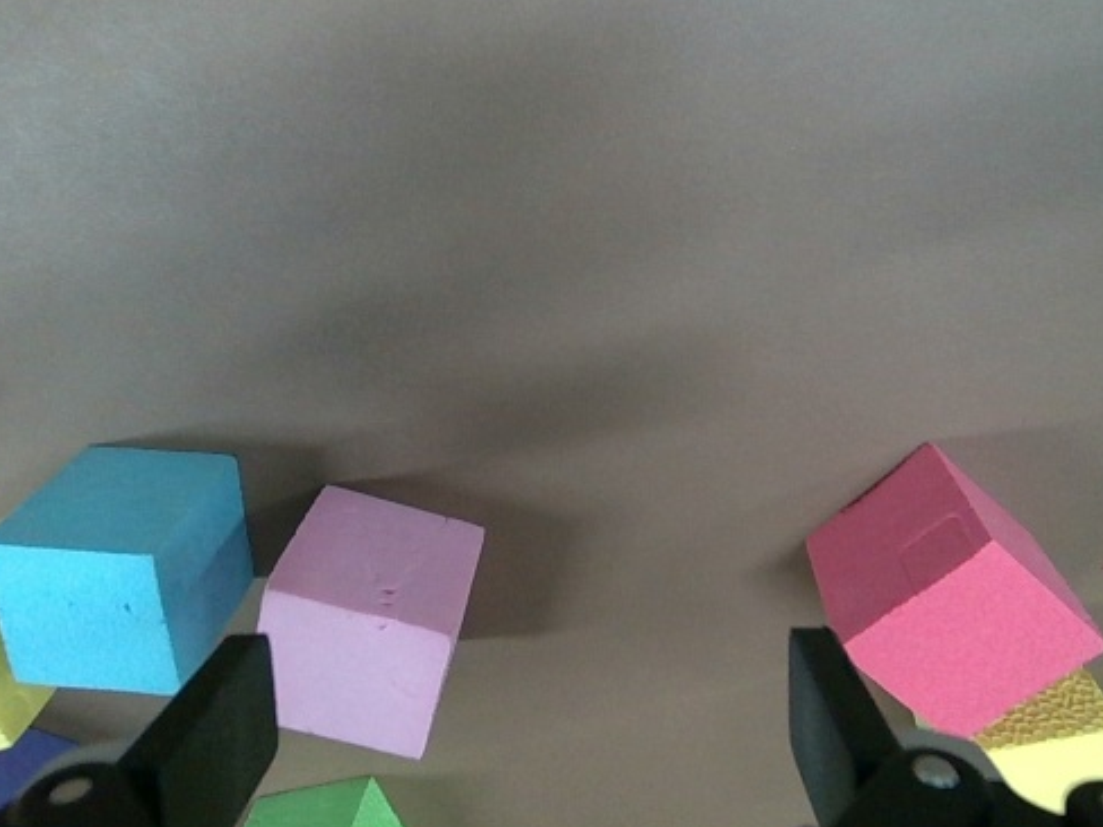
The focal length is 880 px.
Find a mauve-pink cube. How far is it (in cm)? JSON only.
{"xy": [367, 590], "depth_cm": 28.8}
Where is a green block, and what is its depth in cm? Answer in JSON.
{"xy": [337, 821], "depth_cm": 37.4}
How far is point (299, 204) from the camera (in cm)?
28.8
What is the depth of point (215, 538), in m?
0.315
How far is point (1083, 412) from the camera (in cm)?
30.1
